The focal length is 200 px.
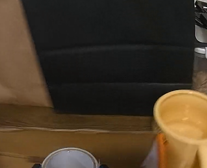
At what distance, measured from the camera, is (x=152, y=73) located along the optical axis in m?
0.297

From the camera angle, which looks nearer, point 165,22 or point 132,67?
point 165,22

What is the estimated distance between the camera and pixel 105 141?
24.1 cm

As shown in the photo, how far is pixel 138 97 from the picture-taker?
323mm

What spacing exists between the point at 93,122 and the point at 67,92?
0.070 m

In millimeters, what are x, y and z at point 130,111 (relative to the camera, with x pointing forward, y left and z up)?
(341, -47, -45)

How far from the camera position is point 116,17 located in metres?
0.264

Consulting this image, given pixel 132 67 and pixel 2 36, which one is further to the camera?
pixel 2 36

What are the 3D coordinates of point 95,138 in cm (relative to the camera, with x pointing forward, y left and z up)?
(24.2, 0.9, -6.7)

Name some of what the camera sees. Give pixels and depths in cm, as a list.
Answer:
- yellow mug (189, 131): 24.8 cm

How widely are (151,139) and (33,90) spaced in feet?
0.857

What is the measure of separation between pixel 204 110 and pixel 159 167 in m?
0.105

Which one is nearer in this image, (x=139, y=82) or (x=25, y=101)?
(x=139, y=82)

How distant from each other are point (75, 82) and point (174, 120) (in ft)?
0.553

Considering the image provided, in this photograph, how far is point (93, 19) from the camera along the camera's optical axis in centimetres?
27.3

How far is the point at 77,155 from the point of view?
5.67 inches

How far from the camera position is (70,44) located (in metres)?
0.299

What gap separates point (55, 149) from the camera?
0.264 metres
